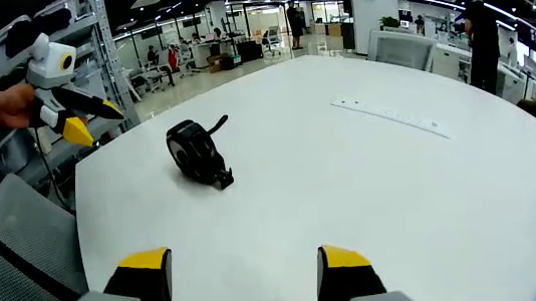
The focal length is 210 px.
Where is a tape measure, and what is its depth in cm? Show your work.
Position in the image: (196, 146)
Opposite edges: (196, 122), (202, 183)
Apparent size = √((202 − 196)² + (183 − 122)²) = 61 px
Physical size ≈ 9.0 cm
Distance from the camera = focal length × physical size / apparent size = 210 × 9.0 / 61 = 31.0 cm
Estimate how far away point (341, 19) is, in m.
4.745
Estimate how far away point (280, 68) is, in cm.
84.1
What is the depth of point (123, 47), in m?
4.830
